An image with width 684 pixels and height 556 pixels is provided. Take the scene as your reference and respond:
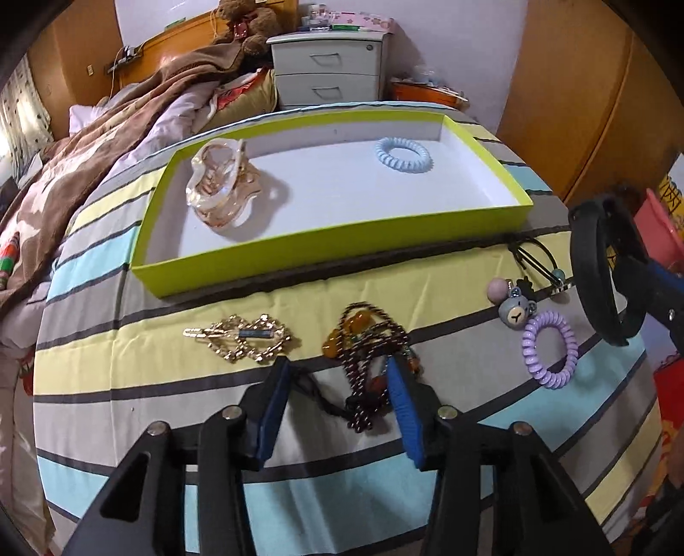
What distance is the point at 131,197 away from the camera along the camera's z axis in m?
0.209

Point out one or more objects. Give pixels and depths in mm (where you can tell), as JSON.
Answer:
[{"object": "dark bracelet", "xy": [371, 355]}, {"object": "striped tabletop", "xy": [128, 368], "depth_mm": 123}]

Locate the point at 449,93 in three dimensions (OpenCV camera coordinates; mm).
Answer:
(482, -875, 820)

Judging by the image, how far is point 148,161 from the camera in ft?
0.811

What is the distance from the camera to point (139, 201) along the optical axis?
20.3 cm

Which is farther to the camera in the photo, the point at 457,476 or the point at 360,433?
the point at 360,433

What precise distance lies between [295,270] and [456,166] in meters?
0.188

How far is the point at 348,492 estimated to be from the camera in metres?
0.097

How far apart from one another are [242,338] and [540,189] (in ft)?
1.040

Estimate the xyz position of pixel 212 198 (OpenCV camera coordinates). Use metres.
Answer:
(-0.079, -0.060, 0.144)

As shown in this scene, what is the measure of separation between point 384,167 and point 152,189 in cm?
23.3

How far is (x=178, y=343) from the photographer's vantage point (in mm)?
133

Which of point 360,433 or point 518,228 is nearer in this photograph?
point 360,433

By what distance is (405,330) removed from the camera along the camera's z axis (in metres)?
0.137

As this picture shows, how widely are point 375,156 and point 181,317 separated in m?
0.205

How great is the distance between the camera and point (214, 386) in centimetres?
12.2

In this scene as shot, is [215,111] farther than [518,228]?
Yes

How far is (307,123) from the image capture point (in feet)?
0.681
